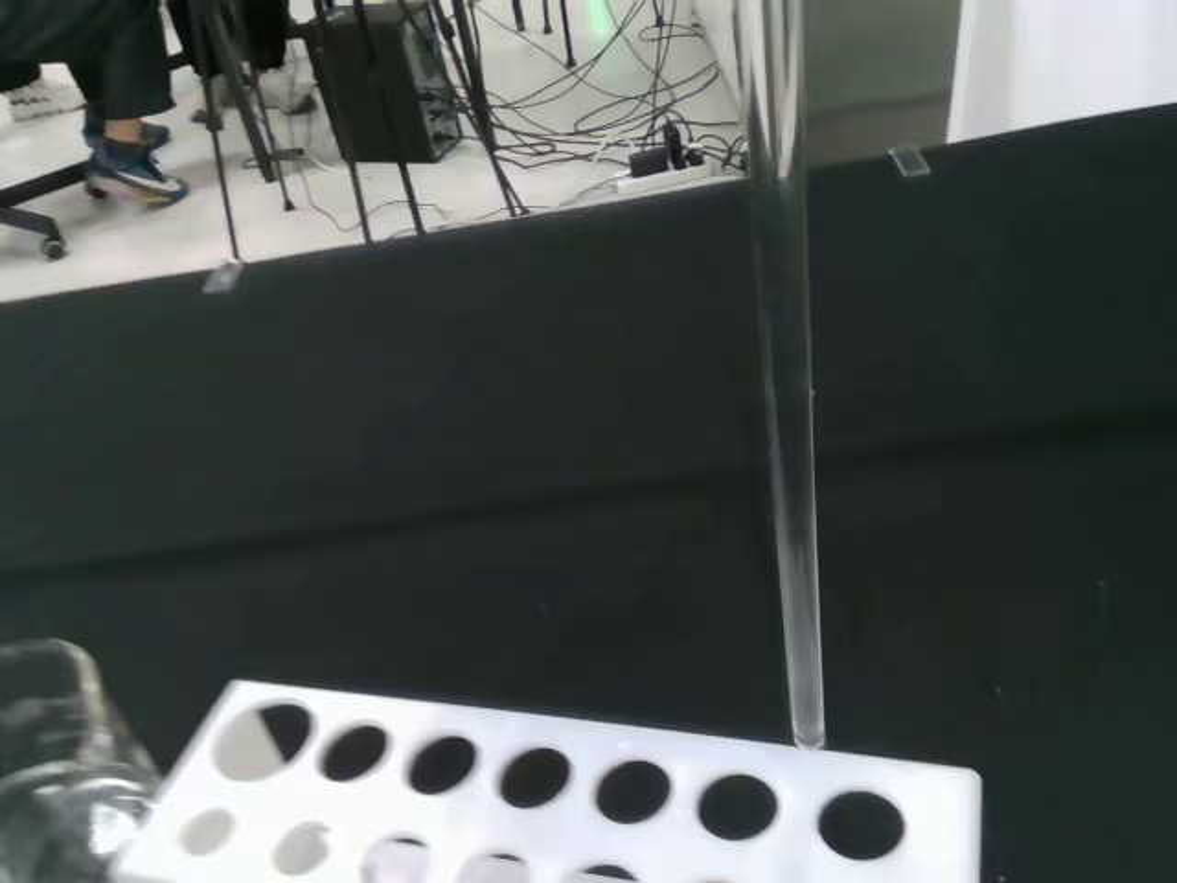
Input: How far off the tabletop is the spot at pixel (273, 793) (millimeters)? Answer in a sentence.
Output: Its height is 88 mm.
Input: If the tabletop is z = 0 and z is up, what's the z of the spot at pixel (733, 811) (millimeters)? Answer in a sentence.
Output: Its height is 78 mm.
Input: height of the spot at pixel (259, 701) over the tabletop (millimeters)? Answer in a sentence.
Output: It's 86 mm up.
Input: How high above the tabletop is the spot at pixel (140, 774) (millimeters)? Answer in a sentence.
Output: Its height is 59 mm.
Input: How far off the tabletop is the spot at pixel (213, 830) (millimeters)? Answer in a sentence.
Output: It's 84 mm up.
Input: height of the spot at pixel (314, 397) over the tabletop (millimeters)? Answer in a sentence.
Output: Its height is 0 mm.
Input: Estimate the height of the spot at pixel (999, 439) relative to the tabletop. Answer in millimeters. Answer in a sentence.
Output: Its height is 0 mm.
